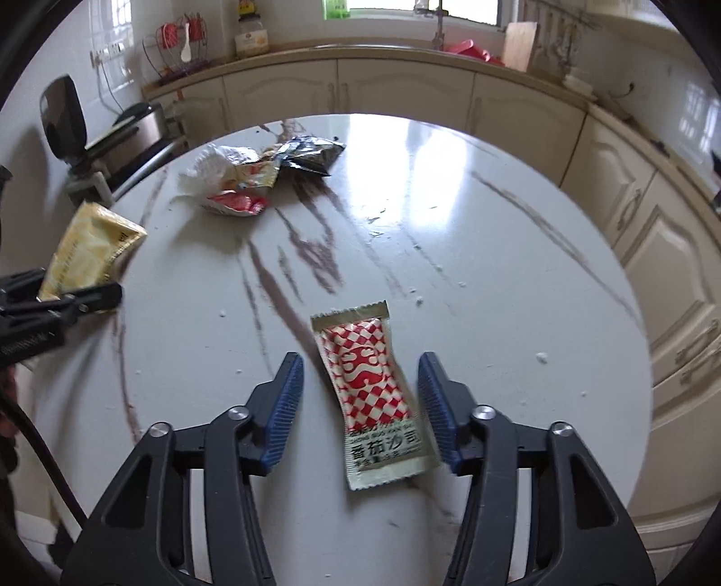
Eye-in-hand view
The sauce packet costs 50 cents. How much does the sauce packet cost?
50 cents

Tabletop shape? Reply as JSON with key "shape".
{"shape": "round"}

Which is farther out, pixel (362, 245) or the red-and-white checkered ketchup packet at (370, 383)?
Pixel (362, 245).

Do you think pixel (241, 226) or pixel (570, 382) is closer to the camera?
Pixel (570, 382).

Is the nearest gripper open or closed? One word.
open

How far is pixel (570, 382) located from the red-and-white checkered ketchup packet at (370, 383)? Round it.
12 centimeters.

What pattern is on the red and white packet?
checkered diamonds

